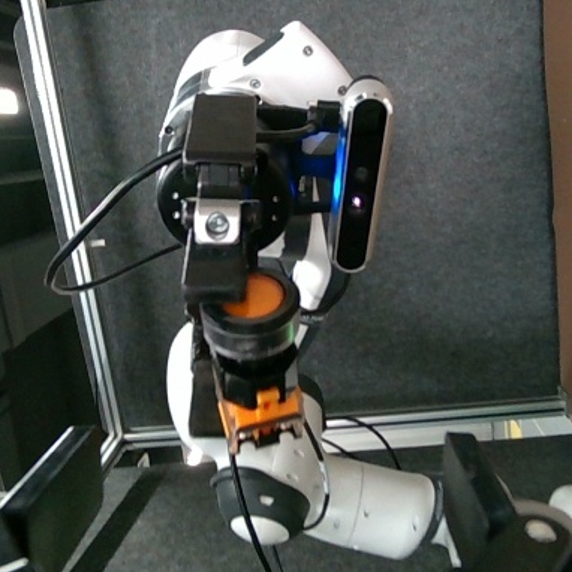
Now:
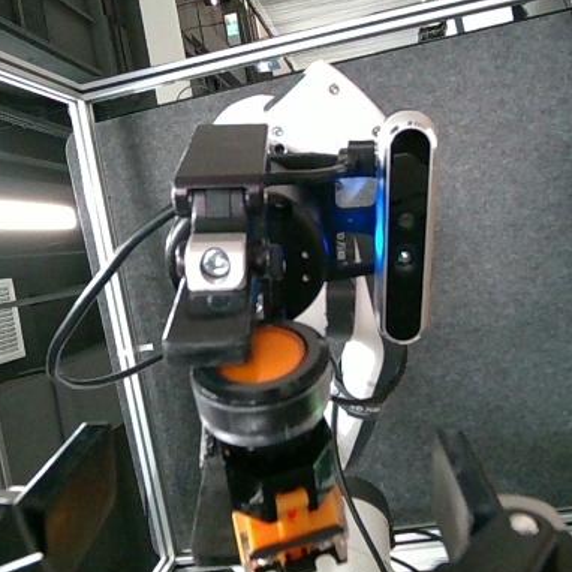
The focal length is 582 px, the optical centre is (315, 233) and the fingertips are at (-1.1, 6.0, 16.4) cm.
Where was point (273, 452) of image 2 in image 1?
[256, 364]
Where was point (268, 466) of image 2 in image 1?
[252, 373]
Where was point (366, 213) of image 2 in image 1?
[326, 160]
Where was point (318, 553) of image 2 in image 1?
[281, 431]
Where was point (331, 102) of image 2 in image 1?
[304, 62]
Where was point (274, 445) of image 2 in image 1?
[258, 359]
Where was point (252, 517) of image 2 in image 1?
[239, 406]
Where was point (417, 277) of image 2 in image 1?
[366, 219]
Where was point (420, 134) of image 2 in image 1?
[379, 103]
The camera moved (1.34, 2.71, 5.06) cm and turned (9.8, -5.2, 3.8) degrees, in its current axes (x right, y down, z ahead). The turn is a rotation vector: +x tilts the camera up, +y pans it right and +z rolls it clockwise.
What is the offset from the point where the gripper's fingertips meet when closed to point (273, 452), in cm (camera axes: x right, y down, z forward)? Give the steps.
Match in image 1: (256, 364)
Lens distortion: small
Corrected for the turn = (256, 364) rotated by (-9.8, 5.2, -3.8) degrees = (320, 475)
Parallax in x = 320 - 273 = 47 px
Pixels from centre = 320 - 315 = 5 px
Depth = (focal length * move right - pixels from centre * move ahead) / parallax = (582 * 1.34 - 5 * 5.06) / 47 = (779.88 - 25.3) / 47 = 754.58 / 47 = 16.1 cm
Right of the camera = (x - centre x) * depth / focal length = (273 - 315) * 16.1 / 582 = -1.2 cm
Down from the camera = (y - centre y) * depth / focal length = (452 - 233) * 16.1 / 582 = 6.1 cm
From the fingertips = (right, down, depth) - fingertips = (-1.2, 6.1, 16.1) - (-1.1, 6.0, 16.4) = (-0.1, 0.1, -0.3) cm
Between the fingers? yes
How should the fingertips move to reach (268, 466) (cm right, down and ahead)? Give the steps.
Match in image 1: (252, 373)
Lens distortion: small
Corrected for the turn = (252, 373) rotated by (-9.8, 5.2, -3.8) degrees = (316, 485)
Parallax in x = 316 - 268 = 48 px
Pixels from centre = 316 - 315 = 1 px
Depth = (focal length * move right - pixels from centre * move ahead) / parallax = (582 * 1.34 - 1 * 5.06) / 48 = (779.88 - 5.06) / 48 = 774.82 / 48 = 16.1 cm
Right of the camera = (x - centre x) * depth / focal length = (268 - 315) * 16.1 / 582 = -1.3 cm
Down from the camera = (y - centre y) * depth / focal length = (466 - 233) * 16.1 / 582 = 6.4 cm
From the fingertips = (right, down, depth) - fingertips = (-1.3, 6.4, 16.1) - (-1.1, 6.0, 16.4) = (-0.2, 0.4, -0.3) cm
Between the fingers? yes
